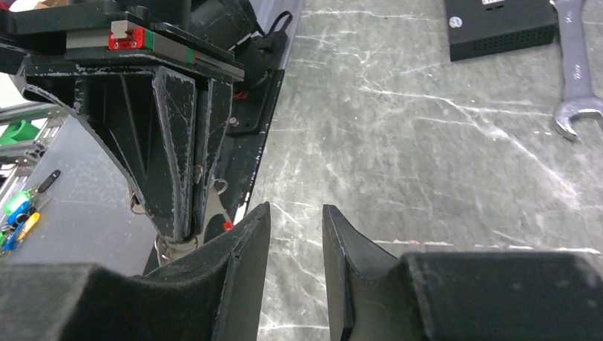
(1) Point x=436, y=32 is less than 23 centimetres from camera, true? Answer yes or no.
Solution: No
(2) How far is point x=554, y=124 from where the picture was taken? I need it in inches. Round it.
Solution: 11
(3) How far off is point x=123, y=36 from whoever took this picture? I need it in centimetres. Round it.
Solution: 13
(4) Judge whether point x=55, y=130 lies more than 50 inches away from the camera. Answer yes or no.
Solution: No
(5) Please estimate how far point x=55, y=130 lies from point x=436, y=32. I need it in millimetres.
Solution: 737
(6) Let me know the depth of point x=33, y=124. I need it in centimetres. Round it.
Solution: 72
